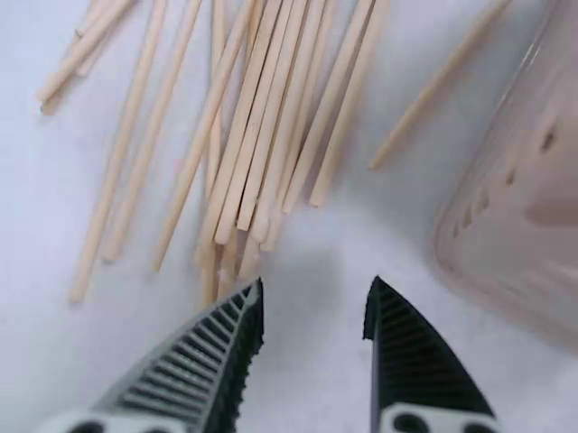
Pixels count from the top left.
What's the range from the camera to point <433, 226>? Reply in plain English. The camera depth at point <433, 226> is 154 millimeters.
Estimate the real-world distance between point <249, 30> and point <433, 226>. Reply in plain English. Taking depth into account, point <249, 30> and point <433, 226> are 120 millimeters apart.
What distance is point <459, 340> from the camera at? Reply in plain English. Point <459, 340> is at a depth of 148 millimeters.
i need the depth for point <249, 30>
Reply in plain English. Point <249, 30> is at a depth of 188 millimeters.
Work out how far point <450, 260> is from the camera's viewpoint. Reply in plain English. By my estimate, point <450, 260> is 147 millimeters from the camera.
Find the distance between point <567, 370> and the camera. Reply in plain English. Point <567, 370> has a depth from the camera of 137 millimeters.
How far away does point <105, 91> sit from the point where this was shot? Reply in plain English. The camera depth at point <105, 91> is 202 millimeters.
